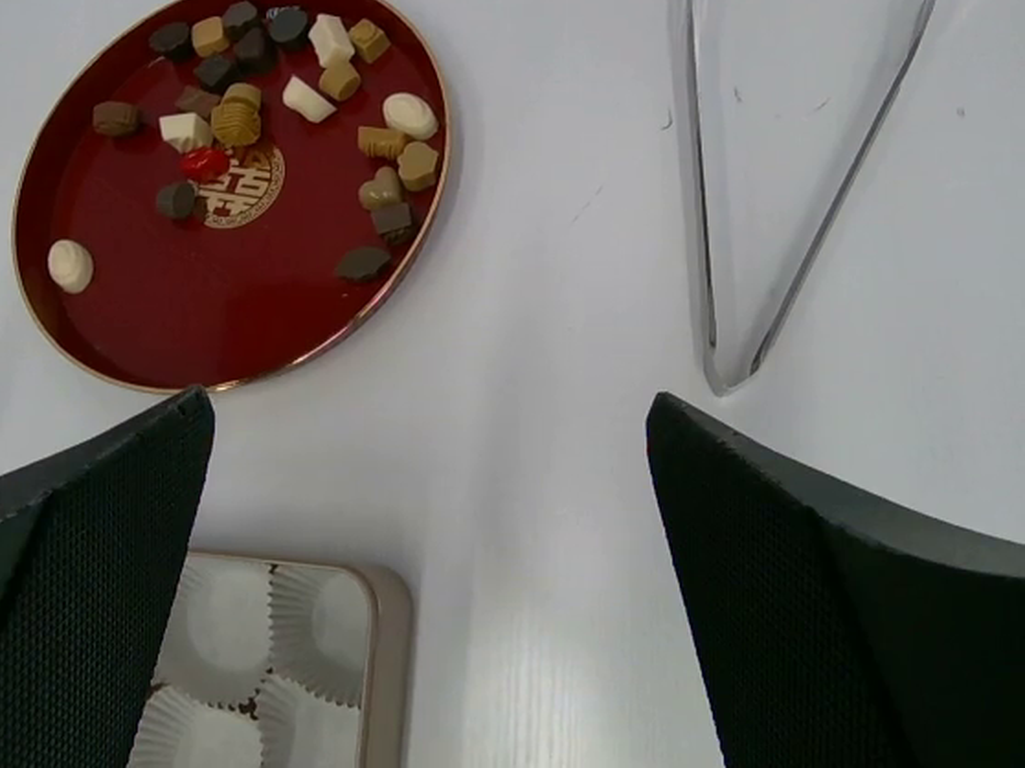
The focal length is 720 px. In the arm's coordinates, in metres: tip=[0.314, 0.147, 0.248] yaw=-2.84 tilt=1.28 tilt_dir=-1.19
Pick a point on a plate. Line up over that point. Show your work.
Plate: at (226, 298)
Going straight down, the gripper lands at: (549, 535)
Offset right in the image ~ -0.188 m
Offset up in the image ~ 0.143 m
Image right, in the arm's axes = (cos(yaw), sin(yaw)) = (cos(-2.84), sin(-2.84)) = (-0.955, -0.297)
Image up, in the arm's axes = (-sin(yaw), cos(yaw)) = (0.297, -0.955)
Move = offset right * image right + offset up * image up = -0.188 * (-0.955, -0.297) + 0.143 * (0.297, -0.955) = (0.222, -0.081) m
Goal = tip + move = (0.314, 0.147) + (0.222, -0.081) = (0.536, 0.066) m
Length of the move = sqrt(0.222**2 + (-0.081)**2) = 0.236 m
Already lined up (within 0.02 m)? 0.236 >= 0.02, so no
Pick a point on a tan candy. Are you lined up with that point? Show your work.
Tan candy: at (377, 142)
Going straight down, the gripper lands at: (549, 535)
Offset right in the image ~ -0.087 m
Offset up in the image ~ 0.227 m
Image right, in the arm's axes = (cos(yaw), sin(yaw)) = (cos(-2.84), sin(-2.84)) = (-0.955, -0.297)
Image up, in the arm's axes = (-sin(yaw), cos(yaw)) = (0.297, -0.955)
Move = offset right * image right + offset up * image up = -0.087 * (-0.955, -0.297) + 0.227 * (0.297, -0.955) = (0.151, -0.191) m
Goal = tip + move = (0.314, 0.147) + (0.151, -0.191) = (0.465, -0.044) m
Length of the move = sqrt(0.151**2 + (-0.191)**2) = 0.243 m
Lined up (within 0.02 m)? 0.243 >= 0.02, so no
